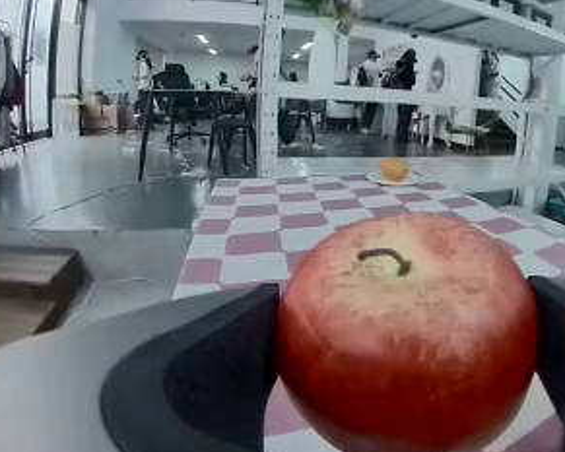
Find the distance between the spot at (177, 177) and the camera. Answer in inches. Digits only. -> 104.5
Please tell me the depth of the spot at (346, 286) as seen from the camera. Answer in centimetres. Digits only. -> 8.8
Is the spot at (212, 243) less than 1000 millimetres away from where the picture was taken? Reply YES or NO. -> YES
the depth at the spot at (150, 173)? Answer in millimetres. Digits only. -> 2684
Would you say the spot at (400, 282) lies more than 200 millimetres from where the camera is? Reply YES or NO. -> NO
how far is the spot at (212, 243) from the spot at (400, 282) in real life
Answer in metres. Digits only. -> 0.450
